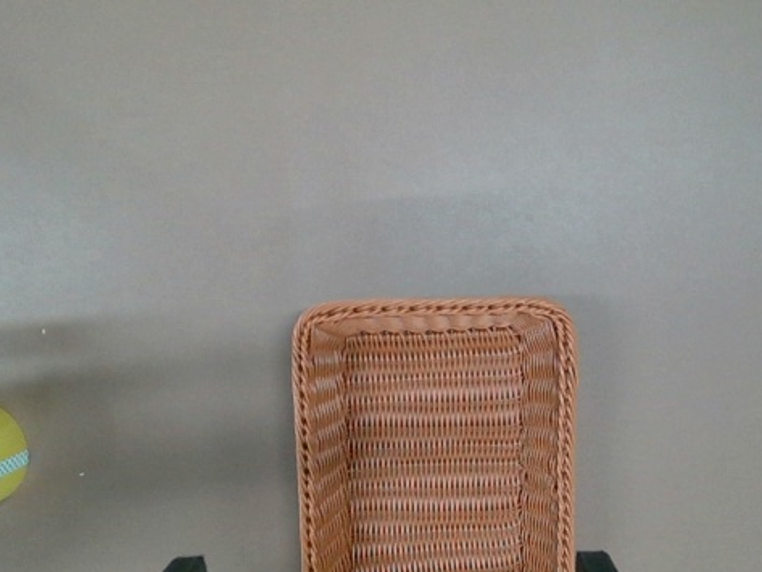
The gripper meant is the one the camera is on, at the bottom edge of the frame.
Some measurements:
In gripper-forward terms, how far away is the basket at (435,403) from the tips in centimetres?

43.1 cm

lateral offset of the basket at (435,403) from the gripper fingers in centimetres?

right: 1.7 cm

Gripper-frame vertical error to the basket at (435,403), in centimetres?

down: 5.3 cm

